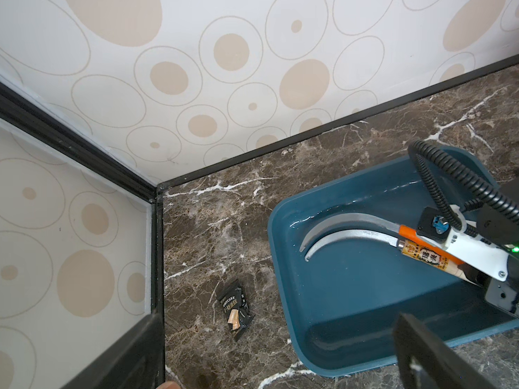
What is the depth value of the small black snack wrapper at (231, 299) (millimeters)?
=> about 411 millimeters
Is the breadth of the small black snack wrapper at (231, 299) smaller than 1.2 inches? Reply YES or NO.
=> NO
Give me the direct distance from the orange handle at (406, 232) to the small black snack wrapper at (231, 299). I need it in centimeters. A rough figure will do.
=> about 31 centimeters
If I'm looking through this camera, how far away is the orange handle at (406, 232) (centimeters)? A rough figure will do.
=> about 37 centimeters
